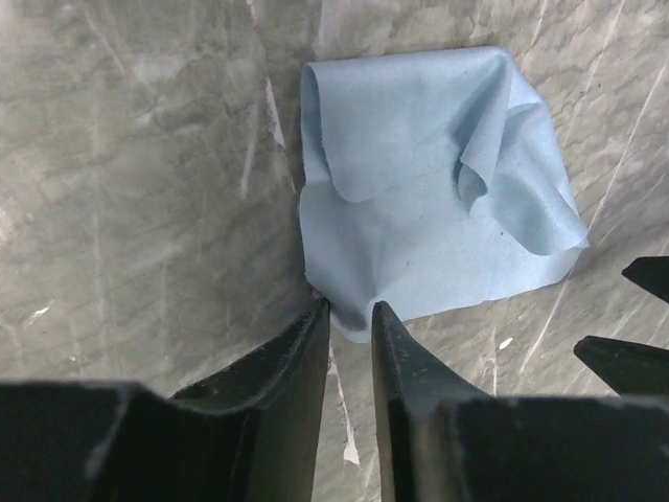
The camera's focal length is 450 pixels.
Prompt: Estimate the camera's range to point column 440, row 83. (in centimeters)
Response: 12 centimeters.

Prompt: Is point column 529, row 272 further away from the camera than point column 199, row 37? Reply YES or NO.
Response: YES.

Prompt: Point column 642, row 325 is how far from the camera, in centimeters?
Response: 27 centimeters.

Prompt: Give me the range from the camera to point column 648, row 186. (in centimeters)
Response: 20 centimeters.

Prompt: depth from camera for point column 351, row 116
(in centimeters)
Response: 12 centimeters.

Prompt: Camera distance of point column 324, row 75, in centimeters?
Response: 11 centimeters.

